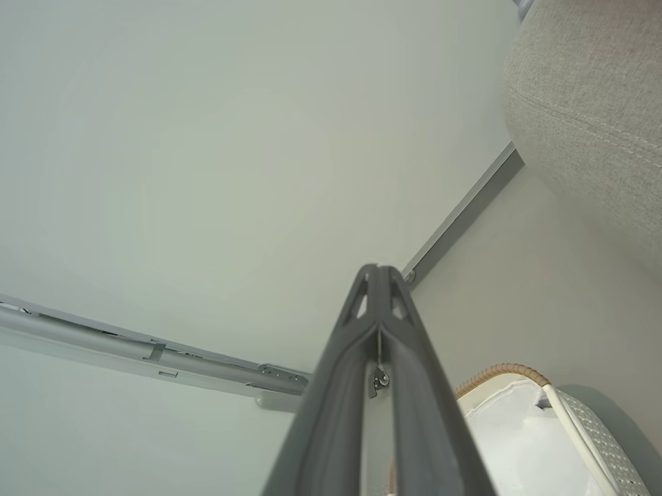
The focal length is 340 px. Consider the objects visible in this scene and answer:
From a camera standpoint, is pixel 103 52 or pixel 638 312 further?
pixel 103 52

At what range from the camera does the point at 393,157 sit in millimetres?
631

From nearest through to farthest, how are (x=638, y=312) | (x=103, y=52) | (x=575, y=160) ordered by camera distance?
(x=575, y=160), (x=638, y=312), (x=103, y=52)

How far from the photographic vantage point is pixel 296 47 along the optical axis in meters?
0.526

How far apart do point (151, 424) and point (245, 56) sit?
67.3 centimetres

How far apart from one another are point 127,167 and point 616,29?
67.3 centimetres

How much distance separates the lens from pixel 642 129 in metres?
0.168

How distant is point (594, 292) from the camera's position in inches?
17.81

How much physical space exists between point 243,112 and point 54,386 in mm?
584

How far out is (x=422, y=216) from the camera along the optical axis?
2.316 ft

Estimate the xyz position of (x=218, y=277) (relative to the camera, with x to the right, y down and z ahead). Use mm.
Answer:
(-240, 64, 760)

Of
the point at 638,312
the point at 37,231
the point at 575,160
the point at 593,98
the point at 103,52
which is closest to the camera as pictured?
the point at 593,98

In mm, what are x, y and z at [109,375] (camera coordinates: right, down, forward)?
(-426, 248, 689)

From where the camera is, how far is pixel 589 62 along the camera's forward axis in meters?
0.204

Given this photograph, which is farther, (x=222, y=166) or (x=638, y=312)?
(x=222, y=166)

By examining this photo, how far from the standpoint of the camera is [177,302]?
788mm

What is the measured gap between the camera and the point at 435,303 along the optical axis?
0.757 metres

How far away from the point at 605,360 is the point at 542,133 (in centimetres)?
34.4

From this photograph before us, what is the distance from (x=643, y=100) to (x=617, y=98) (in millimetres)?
19

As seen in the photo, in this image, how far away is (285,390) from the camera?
909 mm

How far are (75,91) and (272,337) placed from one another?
625 mm

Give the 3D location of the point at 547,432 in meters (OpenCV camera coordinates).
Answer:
(0.272, 0.234, 0.392)
